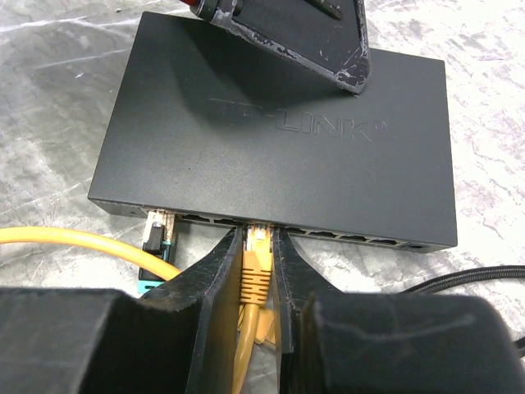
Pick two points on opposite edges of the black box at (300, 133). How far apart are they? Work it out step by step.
Physical size ≈ 15.5 cm
Opposite edges: (113, 111), (451, 152)
Size in the image = √((451 − 113)² + (152 − 111)²) = 340 px
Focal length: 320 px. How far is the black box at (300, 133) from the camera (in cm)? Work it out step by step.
Distance from the camera = focal length × physical size ÷ size in the image = 320 × 15.5 ÷ 340 = 14.6 cm
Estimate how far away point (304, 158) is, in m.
0.142
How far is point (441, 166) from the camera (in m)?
0.149
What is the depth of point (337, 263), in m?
0.157
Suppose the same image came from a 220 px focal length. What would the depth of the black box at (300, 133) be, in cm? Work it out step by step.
Distance from the camera = focal length × physical size ÷ size in the image = 220 × 15.5 ÷ 340 = 10.0 cm
